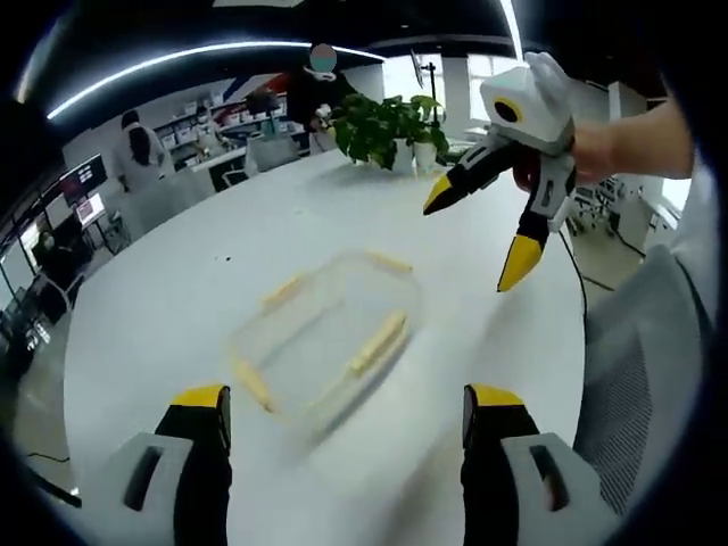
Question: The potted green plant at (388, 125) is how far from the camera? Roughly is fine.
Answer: 24 in.

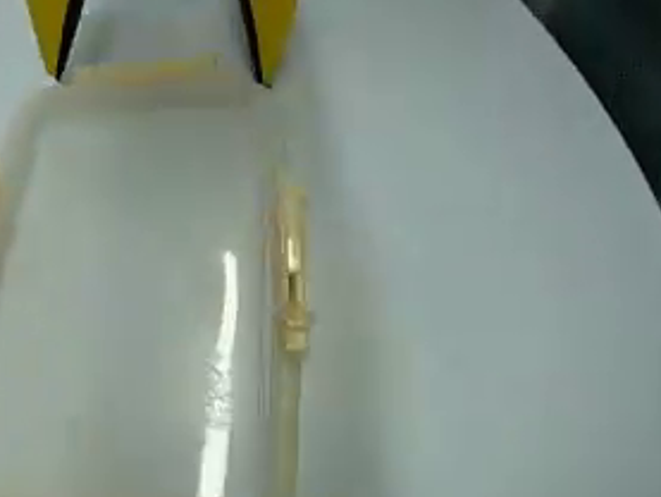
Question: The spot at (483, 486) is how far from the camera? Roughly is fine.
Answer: 5 in.

